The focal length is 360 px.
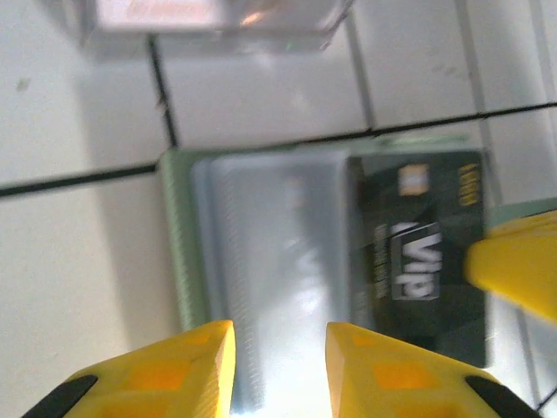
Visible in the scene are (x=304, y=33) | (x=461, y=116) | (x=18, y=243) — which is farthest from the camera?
(x=461, y=116)

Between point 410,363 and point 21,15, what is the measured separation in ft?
0.472

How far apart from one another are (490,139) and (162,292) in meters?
0.222

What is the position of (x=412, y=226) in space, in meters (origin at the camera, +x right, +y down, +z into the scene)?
(0.053, 0.007, 0.141)

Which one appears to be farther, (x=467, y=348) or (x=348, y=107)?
(x=348, y=107)

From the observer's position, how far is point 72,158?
0.367ft

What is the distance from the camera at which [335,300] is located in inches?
5.76

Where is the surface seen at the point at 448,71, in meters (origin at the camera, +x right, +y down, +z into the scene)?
(0.103, -0.083, 0.214)

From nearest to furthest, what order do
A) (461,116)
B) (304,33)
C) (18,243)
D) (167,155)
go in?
(18,243) < (167,155) < (304,33) < (461,116)

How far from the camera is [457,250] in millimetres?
140

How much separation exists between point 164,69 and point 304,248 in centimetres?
8.5

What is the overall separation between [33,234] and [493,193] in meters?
0.248

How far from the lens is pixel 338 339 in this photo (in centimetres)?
7.9

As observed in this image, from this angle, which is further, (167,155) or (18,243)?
(167,155)

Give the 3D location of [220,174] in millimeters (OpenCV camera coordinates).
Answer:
(-21, -12, 127)

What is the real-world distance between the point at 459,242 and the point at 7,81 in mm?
165

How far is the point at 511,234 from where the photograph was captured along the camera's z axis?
13.3cm

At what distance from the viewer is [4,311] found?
0.101m

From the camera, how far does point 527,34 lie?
0.868ft

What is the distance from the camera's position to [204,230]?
0.126 metres

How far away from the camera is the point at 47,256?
107mm

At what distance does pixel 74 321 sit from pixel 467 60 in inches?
9.97

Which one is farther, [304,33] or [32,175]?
[304,33]
